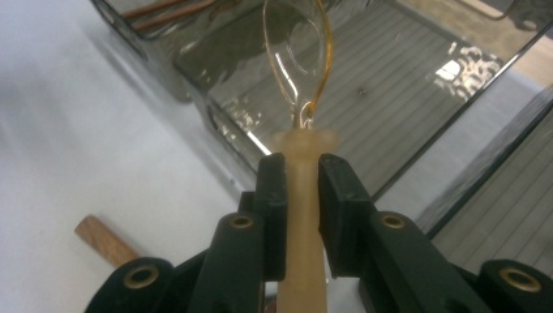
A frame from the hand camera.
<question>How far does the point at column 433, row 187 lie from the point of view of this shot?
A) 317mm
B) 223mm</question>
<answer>B</answer>
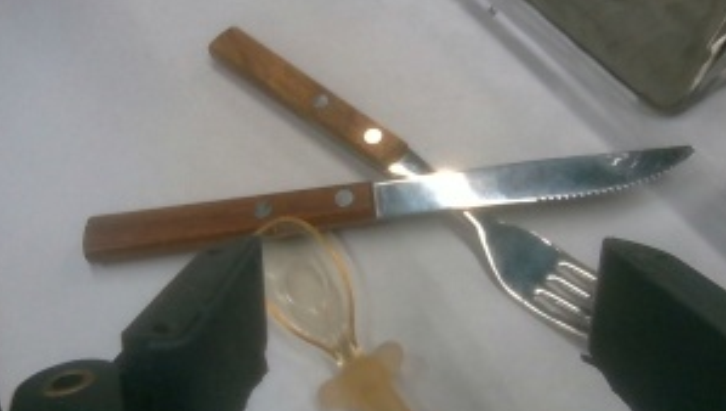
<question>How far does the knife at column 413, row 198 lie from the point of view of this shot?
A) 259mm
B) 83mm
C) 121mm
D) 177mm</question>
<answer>D</answer>
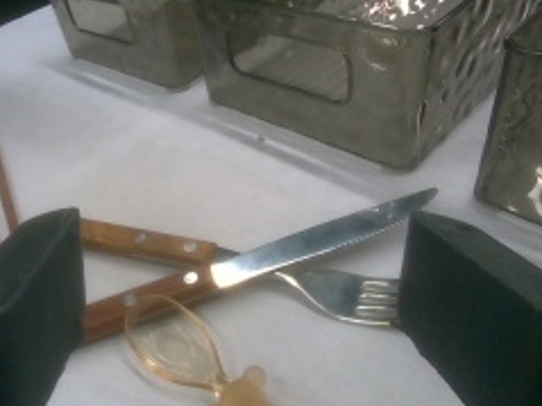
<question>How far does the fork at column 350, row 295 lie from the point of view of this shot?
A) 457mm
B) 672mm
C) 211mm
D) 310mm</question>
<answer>C</answer>
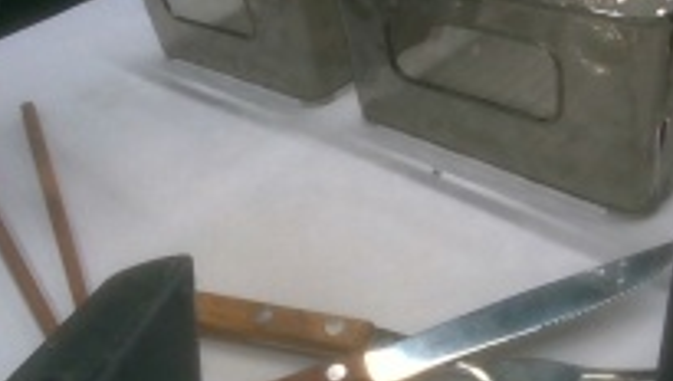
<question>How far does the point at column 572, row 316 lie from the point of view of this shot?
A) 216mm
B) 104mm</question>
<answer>A</answer>
